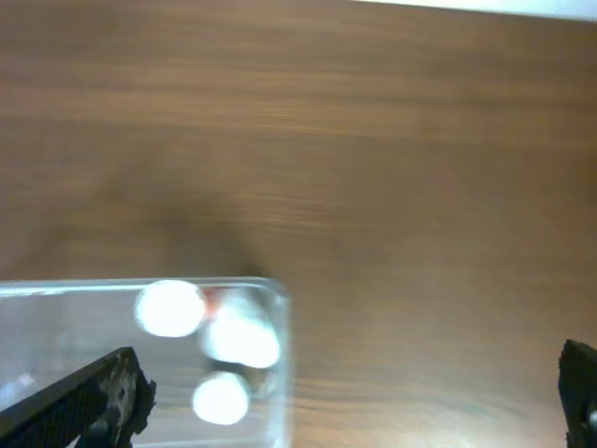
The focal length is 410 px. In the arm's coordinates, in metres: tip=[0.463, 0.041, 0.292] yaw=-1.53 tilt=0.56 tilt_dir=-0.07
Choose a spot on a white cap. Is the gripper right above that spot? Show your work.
White cap: at (171, 303)
Spot straight below the gripper: (314, 297)
Offset right in the picture ~ -0.091 m
Offset up in the picture ~ 0.004 m
Picture right, in the arm's axes = (cos(yaw), sin(yaw)) = (cos(-1.53), sin(-1.53)) = (0.041, -0.999)
Picture up, in the arm's axes = (-sin(yaw), cos(yaw)) = (0.999, 0.041)
Move = offset right * picture right + offset up * picture up = -0.091 * (0.041, -0.999) + 0.004 * (0.999, 0.041) = (0.000, 0.091) m
Target = tip + move = (0.463, 0.041) + (0.000, 0.091) = (0.463, 0.132) m
Length of the move = sqrt(0.000**2 + 0.091**2) = 0.091 m
Lined up (within 0.02 m)? 0.091 >= 0.02, so no
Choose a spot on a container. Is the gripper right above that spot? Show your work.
Container: at (27, 330)
Spot straight below the gripper: (314, 297)
Offset right in the picture ~ -0.269 m
Offset up in the picture ~ -0.033 m
Picture right, in the arm's axes = (cos(yaw), sin(yaw)) = (cos(-1.53), sin(-1.53)) = (0.041, -0.999)
Picture up, in the arm's axes = (-sin(yaw), cos(yaw)) = (0.999, 0.041)
Move = offset right * picture right + offset up * picture up = -0.269 * (0.041, -0.999) + (-0.033) * (0.999, 0.041) = (-0.044, 0.267) m
Target = tip + move = (0.463, 0.041) + (-0.044, 0.267) = (0.419, 0.308) m
Length of the move = sqrt((-0.044)**2 + 0.267**2) = 0.271 m
Lined up (within 0.02 m)? 0.271 >= 0.02, so no
